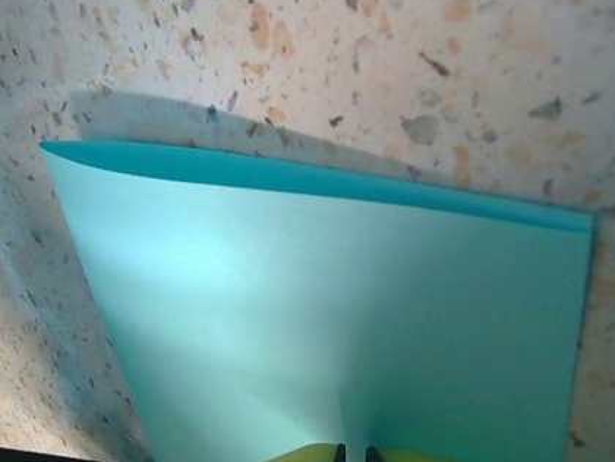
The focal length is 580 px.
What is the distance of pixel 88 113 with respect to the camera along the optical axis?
110mm

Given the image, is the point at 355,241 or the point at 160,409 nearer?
the point at 355,241

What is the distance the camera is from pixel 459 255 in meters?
0.065

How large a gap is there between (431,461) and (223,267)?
0.044 metres

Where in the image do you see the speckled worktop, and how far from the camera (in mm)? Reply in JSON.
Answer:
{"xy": [396, 3], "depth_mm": 61}

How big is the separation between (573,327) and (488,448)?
0.077ft

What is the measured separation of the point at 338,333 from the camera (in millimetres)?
83

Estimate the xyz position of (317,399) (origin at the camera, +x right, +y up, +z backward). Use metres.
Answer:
(0.002, -0.028, -0.093)

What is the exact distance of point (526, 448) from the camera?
6.9cm

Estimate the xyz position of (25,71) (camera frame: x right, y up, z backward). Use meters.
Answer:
(-0.056, 0.032, -0.120)

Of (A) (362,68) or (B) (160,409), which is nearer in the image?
(A) (362,68)

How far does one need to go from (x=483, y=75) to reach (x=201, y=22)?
0.043 m

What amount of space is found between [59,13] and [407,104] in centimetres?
7.2

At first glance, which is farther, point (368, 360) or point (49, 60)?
point (49, 60)

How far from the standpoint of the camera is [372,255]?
2.90 inches

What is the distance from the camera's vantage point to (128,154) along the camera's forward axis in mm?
102

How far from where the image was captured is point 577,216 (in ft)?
0.182

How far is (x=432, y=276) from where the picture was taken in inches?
2.70
